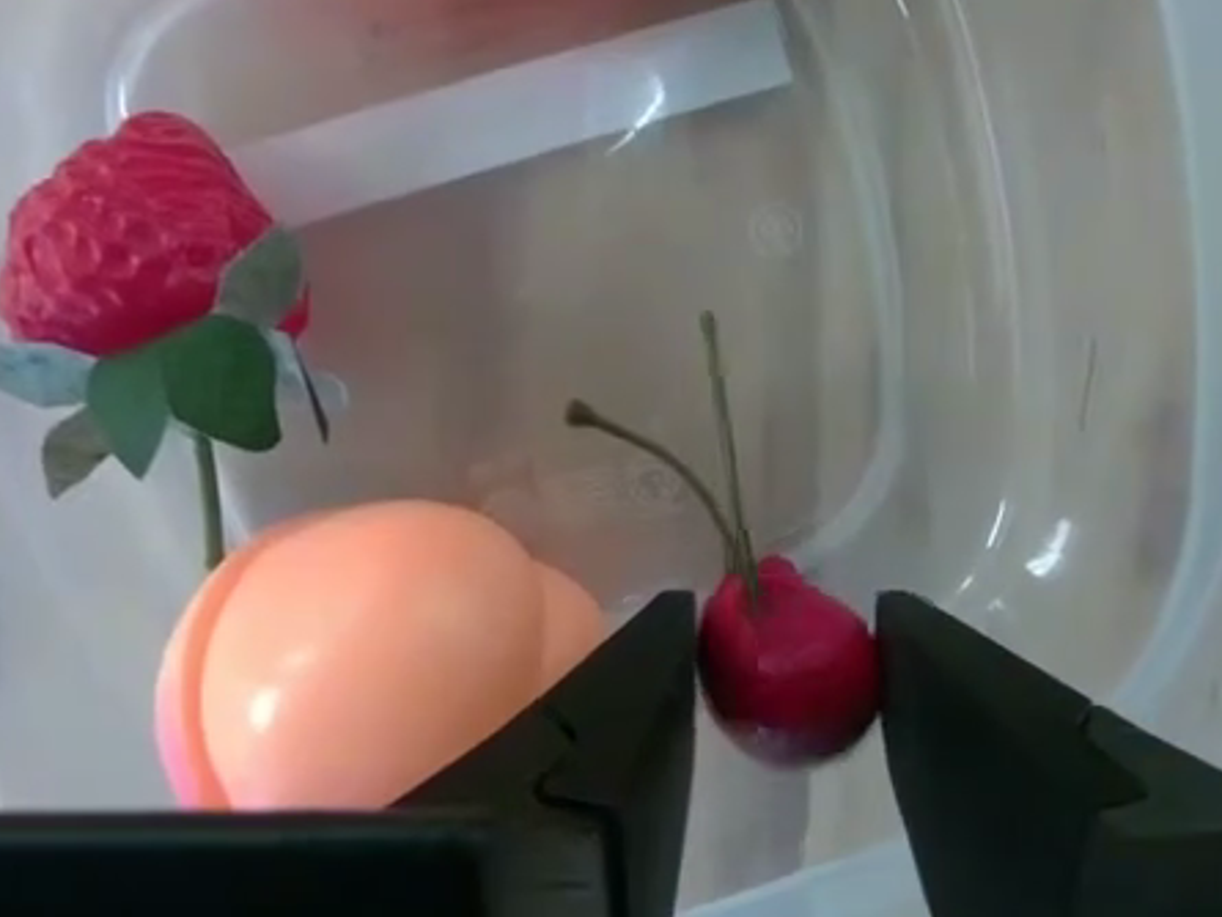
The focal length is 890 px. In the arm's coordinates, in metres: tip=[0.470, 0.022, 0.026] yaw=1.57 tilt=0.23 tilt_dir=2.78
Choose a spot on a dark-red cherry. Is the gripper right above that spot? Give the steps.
Dark-red cherry: at (792, 701)
Spot straight below the gripper: (803, 638)
Error right in the picture ≈ -0.004 m
Error up in the picture ≈ -0.002 m
Picture right, in the arm's axes = (cos(yaw), sin(yaw)) = (cos(1.57), sin(1.57)) = (0.001, 1.000)
Picture up, in the arm's axes = (-sin(yaw), cos(yaw)) = (-1.000, 0.001)
Move = error right × picture right + error up × picture up = -0.004 × (0.001, 1.000) + (-0.002) × (-1.000, 0.001) = (0.002, -0.004) m
Target = tip + move = (0.470, 0.022) + (0.002, -0.004) = (0.472, 0.018) m
Distance to move = √(0.002² + (-0.004)²) = 0.004 m
Lined up (within 0.02 m)? 0.004 < 0.02, so yes
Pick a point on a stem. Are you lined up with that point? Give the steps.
Stem: at (731, 465)
Spot straight below the gripper: (803, 638)
Error right in the picture ≈ -0.006 m
Error up in the picture ≈ 0.018 m
Picture right, in the arm's axes = (cos(yaw), sin(yaw)) = (cos(1.57), sin(1.57)) = (0.001, 1.000)
Picture up, in the arm's axes = (-sin(yaw), cos(yaw)) = (-1.000, 0.001)
Move = error right × picture right + error up × picture up = -0.006 × (0.001, 1.000) + 0.018 × (-1.000, 0.001) = (-0.018, -0.006) m
Target = tip + move = (0.470, 0.022) + (-0.018, -0.006) = (0.452, 0.016) m
Distance to move = √((-0.018)² + (-0.006)²) = 0.019 m
Lined up (within 0.02 m)? 0.019 < 0.02, so yes
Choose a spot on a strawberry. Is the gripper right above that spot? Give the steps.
Strawberry: at (138, 229)
Spot straight below the gripper: (803, 638)
Error right in the picture ≈ -0.073 m
Error up in the picture ≈ 0.048 m
Picture right, in the arm's axes = (cos(yaw), sin(yaw)) = (cos(1.57), sin(1.57)) = (0.001, 1.000)
Picture up, in the arm's axes = (-sin(yaw), cos(yaw)) = (-1.000, 0.001)
Move = error right × picture right + error up × picture up = -0.073 × (0.001, 1.000) + 0.048 × (-1.000, 0.001) = (-0.048, -0.073) m
Target = tip + move = (0.470, 0.022) + (-0.048, -0.073) = (0.422, -0.051) m
Distance to move = √((-0.048)² + (-0.073)²) = 0.087 m
Lined up (within 0.02 m)? 0.087 ≥ 0.02, so no
